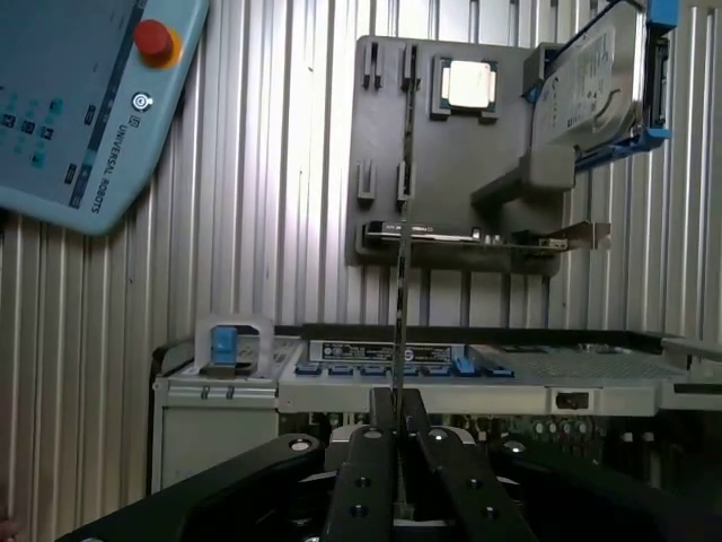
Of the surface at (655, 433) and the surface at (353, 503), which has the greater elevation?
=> the surface at (353, 503)
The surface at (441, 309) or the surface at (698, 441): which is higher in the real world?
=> the surface at (698, 441)
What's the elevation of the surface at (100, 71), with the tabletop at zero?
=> roughly 3.4 centimeters
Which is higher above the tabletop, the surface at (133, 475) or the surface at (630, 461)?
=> the surface at (630, 461)
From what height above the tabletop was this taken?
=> roughly 42.5 centimeters
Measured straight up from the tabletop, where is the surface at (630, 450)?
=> roughly 2.3 centimeters
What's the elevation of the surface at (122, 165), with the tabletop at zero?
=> roughly 3.4 centimeters
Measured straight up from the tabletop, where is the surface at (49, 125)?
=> roughly 3.0 centimeters
